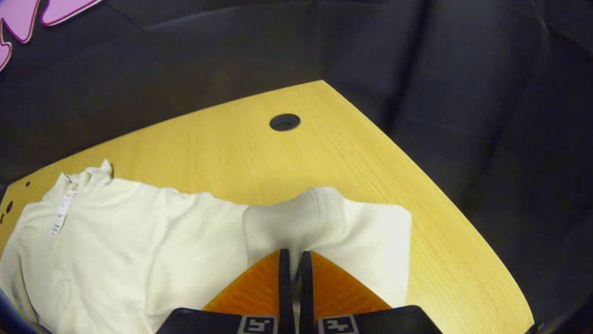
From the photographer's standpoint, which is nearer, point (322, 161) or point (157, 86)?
point (322, 161)

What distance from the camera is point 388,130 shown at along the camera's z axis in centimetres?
52.8

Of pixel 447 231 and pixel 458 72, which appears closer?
pixel 447 231

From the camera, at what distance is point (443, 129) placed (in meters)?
0.421

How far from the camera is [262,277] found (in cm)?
11.0

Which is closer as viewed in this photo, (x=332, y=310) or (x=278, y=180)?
(x=332, y=310)

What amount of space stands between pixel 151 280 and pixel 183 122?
34.7 centimetres

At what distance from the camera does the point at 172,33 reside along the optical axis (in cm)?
29.1

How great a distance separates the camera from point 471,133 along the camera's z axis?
0.381 meters

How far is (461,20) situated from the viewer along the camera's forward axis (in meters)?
0.265

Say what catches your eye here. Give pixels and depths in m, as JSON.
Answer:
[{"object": "table", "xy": [258, 154], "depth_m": 0.335}]

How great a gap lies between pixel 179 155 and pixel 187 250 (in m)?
0.197

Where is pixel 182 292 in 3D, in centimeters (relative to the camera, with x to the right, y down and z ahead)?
(-10.9, 14.3, 18.0)

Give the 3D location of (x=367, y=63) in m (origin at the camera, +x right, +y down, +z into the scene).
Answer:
(0.158, -0.252, 0.446)

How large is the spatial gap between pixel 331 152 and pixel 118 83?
409 millimetres

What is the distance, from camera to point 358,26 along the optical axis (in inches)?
15.55

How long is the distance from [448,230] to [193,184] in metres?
0.325

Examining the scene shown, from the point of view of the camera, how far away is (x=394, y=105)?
1.580 feet
